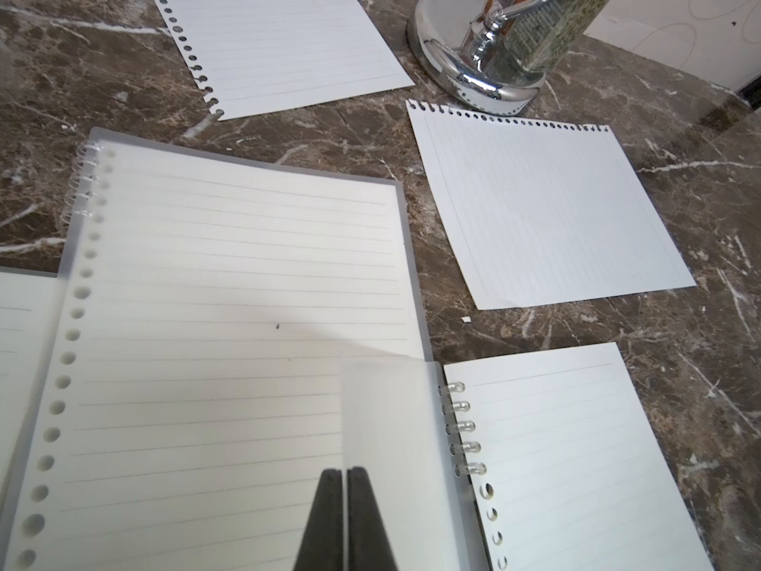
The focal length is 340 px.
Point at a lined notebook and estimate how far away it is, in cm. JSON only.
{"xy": [585, 517], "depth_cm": 18.6}
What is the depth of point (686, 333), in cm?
27.3
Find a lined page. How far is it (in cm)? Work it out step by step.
Pixel: (283, 54)
Edges: (184, 59), (396, 59)
Apparent span = 396 − 184 = 212 px
Physical span ≈ 17.6 cm
Depth = focal length × physical span ÷ apparent span = 340 × 17.6 ÷ 212 = 28.2 cm
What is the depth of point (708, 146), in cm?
41.8
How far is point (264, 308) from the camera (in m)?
0.178
